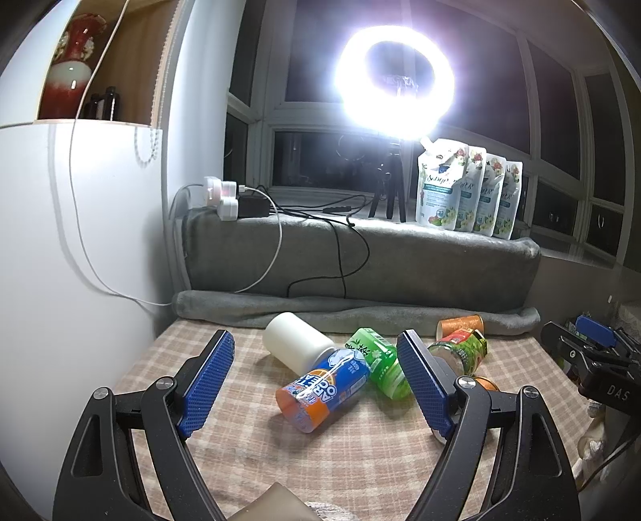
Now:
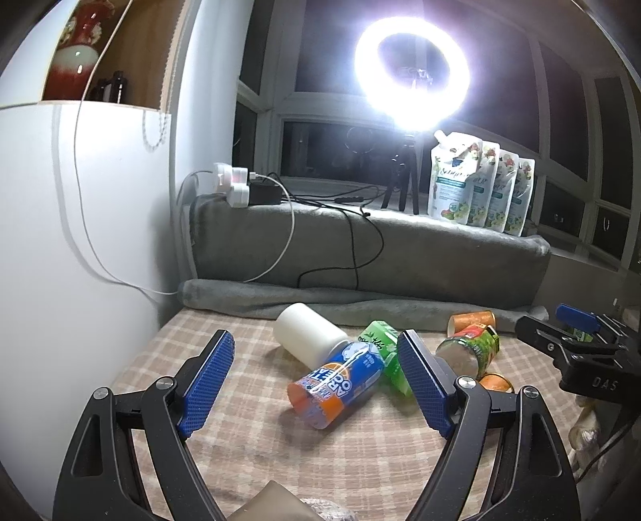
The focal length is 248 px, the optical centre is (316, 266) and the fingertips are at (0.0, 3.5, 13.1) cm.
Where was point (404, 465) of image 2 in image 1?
[390, 467]
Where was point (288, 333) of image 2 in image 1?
[276, 342]
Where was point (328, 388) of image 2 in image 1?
[313, 393]
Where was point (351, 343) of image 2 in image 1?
[337, 350]
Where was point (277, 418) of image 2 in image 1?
[266, 422]
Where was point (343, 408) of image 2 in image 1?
[328, 412]
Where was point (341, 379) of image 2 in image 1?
[326, 385]
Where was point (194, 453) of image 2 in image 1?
[191, 454]
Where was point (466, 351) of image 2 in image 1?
[452, 355]
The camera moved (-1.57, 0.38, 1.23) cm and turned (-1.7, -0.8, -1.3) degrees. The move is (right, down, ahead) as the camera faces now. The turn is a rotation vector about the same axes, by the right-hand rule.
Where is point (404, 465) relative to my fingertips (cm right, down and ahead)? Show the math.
In image 1: (390, 467)
Lens distortion: too large to triangulate
Estimated depth: about 19.2 cm
Right of the camera: about 9.7 cm
Down from the camera: about 21.7 cm
Offset = (right, down, depth) - fingertips = (9.7, 21.7, 19.2) - (0.0, 3.5, 13.1) = (9.7, 18.2, 6.1) cm
Would the fingertips close on that exact spot? no
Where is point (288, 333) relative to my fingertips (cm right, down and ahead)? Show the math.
In image 1: (276, 342)
Lens distortion: small
Corrected for the turn = (276, 342) rotated by (1.7, 0.8, 1.3) degrees = (278, 333)
Parallax in x = 278 - 288 = -10 px
Pixels from centre = 278 - 316 = -38 px
Depth = (focal length * move right - pixels from centre * move ahead) / parallax = (248 * (-1.57) - (-38) * 1.23) / (-10) = (-389.36 - (-46.74)) / (-10) = -342.62 / (-10) = 34.3 cm
Right of the camera: about -4.0 cm
Down from the camera: about 9.5 cm
Offset = (right, down, depth) - fingertips = (-4.0, 9.5, 34.3) - (0.0, 3.5, 13.1) = (-4.0, 6.0, 21.2) cm
Would the fingertips close on that exact spot? no
